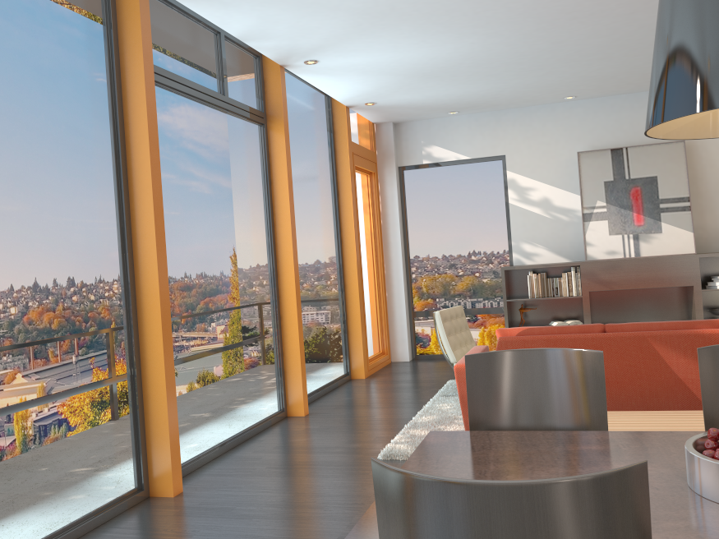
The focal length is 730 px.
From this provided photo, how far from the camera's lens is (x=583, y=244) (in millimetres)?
9041

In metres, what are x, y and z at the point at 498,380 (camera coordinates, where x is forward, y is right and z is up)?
(2.67, 0.51, -0.40)

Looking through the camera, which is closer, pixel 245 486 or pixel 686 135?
pixel 686 135

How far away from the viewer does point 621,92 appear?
344 inches

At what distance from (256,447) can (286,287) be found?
157cm

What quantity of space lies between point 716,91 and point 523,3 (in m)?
4.10

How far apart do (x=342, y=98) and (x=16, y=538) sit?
18.7 ft

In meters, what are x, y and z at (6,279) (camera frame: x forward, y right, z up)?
(3.46, -1.69, -0.05)

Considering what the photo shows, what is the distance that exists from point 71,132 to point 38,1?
69 centimetres

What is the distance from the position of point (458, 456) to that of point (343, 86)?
577 cm

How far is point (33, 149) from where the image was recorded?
3686 mm

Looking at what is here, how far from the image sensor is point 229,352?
18.4 feet

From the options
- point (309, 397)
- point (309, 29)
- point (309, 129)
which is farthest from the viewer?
point (309, 129)

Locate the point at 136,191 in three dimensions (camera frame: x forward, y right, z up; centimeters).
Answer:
(440, -135, 47)

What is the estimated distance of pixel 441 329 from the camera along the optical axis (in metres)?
6.79

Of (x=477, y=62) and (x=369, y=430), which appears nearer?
(x=369, y=430)

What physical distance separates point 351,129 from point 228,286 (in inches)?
150

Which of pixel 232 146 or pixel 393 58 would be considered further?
pixel 393 58

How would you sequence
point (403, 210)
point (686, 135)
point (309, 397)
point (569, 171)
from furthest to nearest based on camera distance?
point (403, 210), point (569, 171), point (309, 397), point (686, 135)

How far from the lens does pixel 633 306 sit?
8.27 metres

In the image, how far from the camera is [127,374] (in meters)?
4.34

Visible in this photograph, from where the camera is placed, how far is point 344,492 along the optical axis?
4255 mm

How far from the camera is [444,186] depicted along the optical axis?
9586 mm
